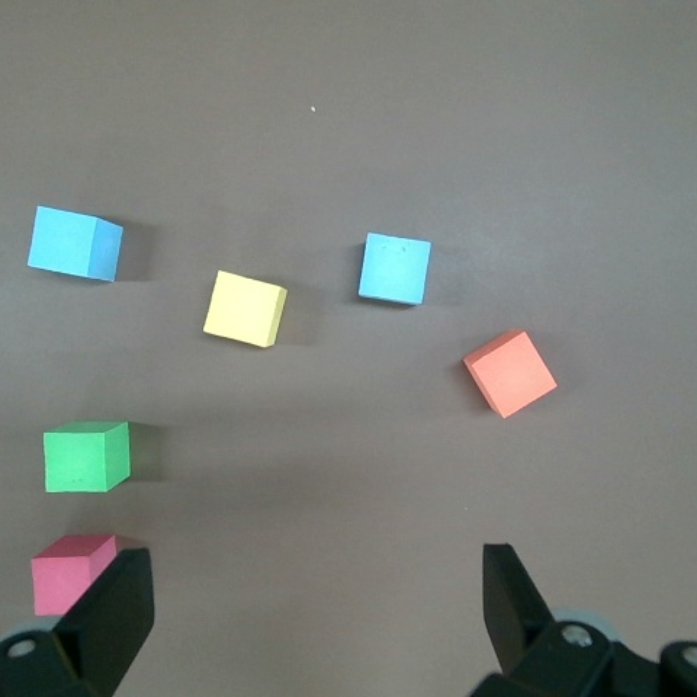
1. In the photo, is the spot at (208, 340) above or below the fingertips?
above
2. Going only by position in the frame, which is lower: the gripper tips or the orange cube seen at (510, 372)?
the gripper tips
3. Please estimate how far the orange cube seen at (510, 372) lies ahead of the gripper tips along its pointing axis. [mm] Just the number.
373
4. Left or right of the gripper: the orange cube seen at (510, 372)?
right
